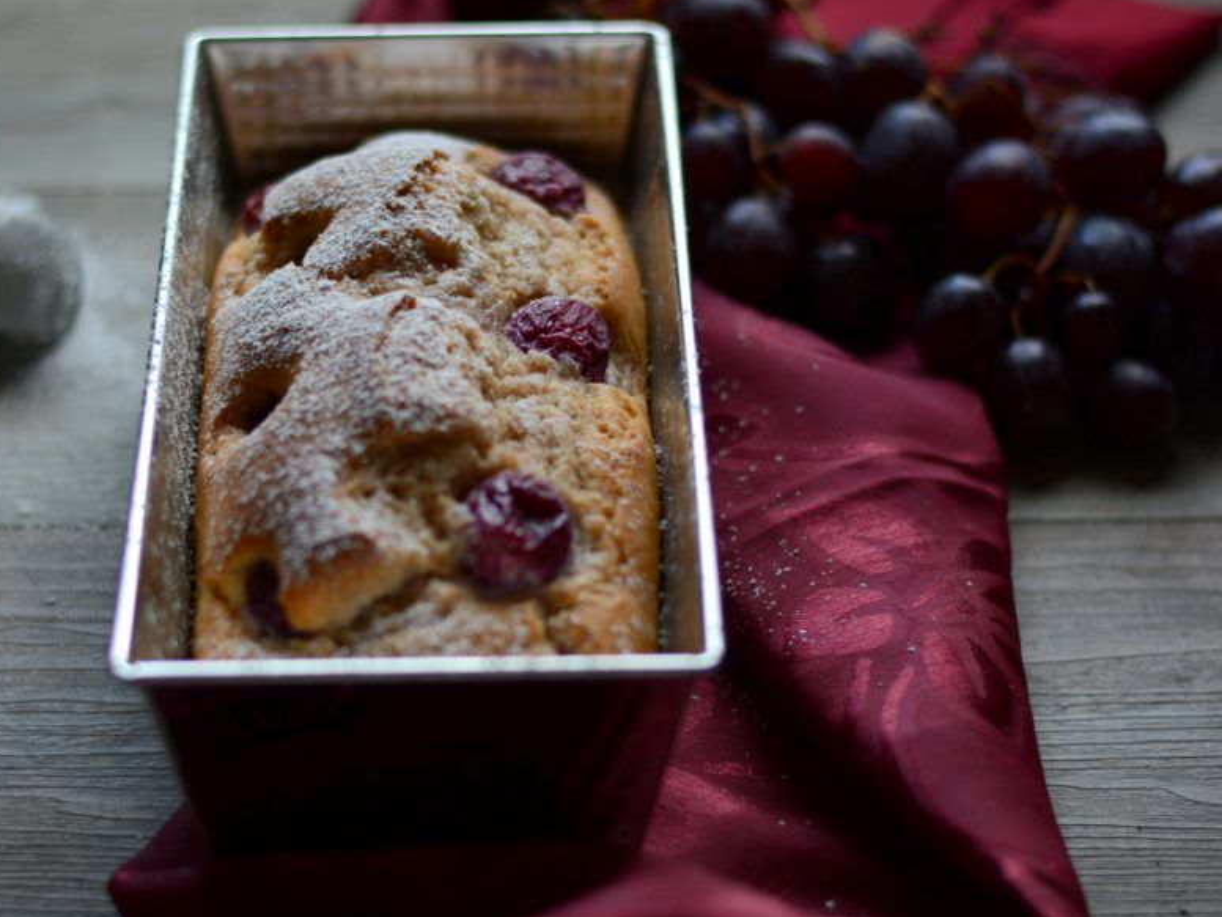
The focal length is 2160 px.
**Question:** How wide is the red grape seen at (906, 161) from the gripper's point of view, in millimeters?
**Answer:** 22 millimetres.

**Question:** Pick the nearer of the metal loaf pan and the red grape seen at (906, 161).
**Answer:** The metal loaf pan.

**Question:** With the gripper opened to 60 millimetres, will the metal loaf pan fit between the fingers? Reply YES or NO.
**Answer:** NO.

